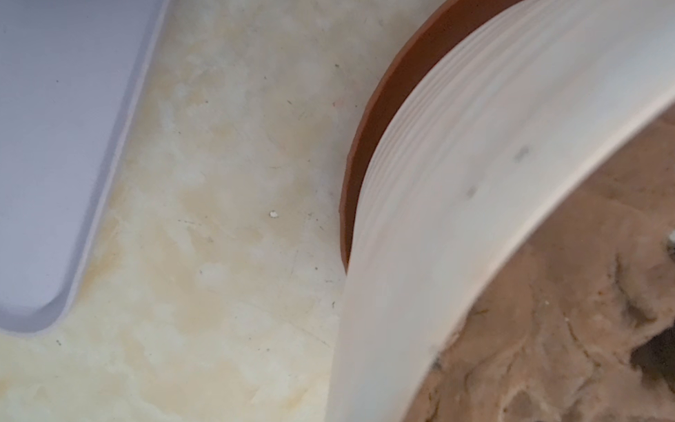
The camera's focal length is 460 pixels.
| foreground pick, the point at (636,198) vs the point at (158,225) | point at (636,198) |
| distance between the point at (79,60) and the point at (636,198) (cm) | 22 |
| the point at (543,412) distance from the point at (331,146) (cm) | 14 |
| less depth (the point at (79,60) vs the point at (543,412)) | point at (543,412) |
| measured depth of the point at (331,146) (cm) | 22 |
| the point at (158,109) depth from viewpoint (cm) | 21 |
